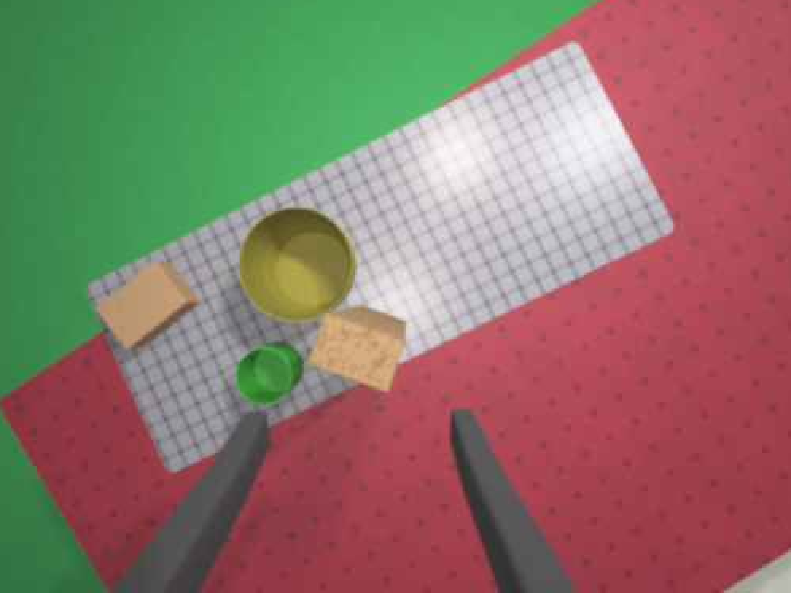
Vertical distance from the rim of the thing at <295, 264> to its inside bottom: 0.06 m
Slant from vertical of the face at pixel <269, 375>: 90 degrees
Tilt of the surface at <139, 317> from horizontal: 0 degrees
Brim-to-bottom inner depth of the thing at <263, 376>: 0.04 m
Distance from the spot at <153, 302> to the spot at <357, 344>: 0.29 m
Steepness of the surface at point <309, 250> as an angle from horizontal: 0 degrees
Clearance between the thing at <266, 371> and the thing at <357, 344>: 0.06 m
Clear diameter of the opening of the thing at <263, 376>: 0.05 m
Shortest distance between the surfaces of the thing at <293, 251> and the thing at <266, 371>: 0.03 m
